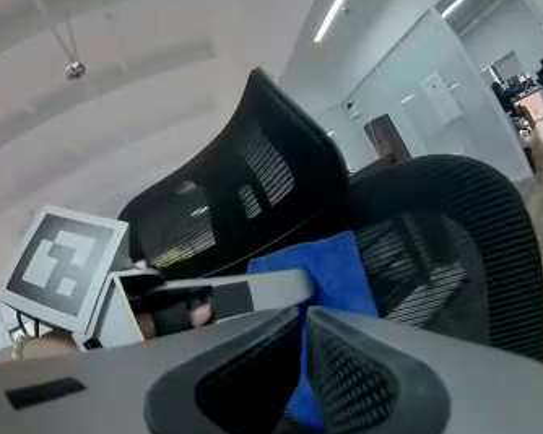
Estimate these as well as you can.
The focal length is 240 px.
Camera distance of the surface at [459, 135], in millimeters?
2496 mm
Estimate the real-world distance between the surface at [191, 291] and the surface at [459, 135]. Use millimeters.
3544 mm
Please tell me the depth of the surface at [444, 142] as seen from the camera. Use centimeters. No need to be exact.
274 cm
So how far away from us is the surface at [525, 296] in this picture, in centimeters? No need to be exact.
11 cm
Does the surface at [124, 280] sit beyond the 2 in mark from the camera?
Yes
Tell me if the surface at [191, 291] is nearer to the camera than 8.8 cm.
No
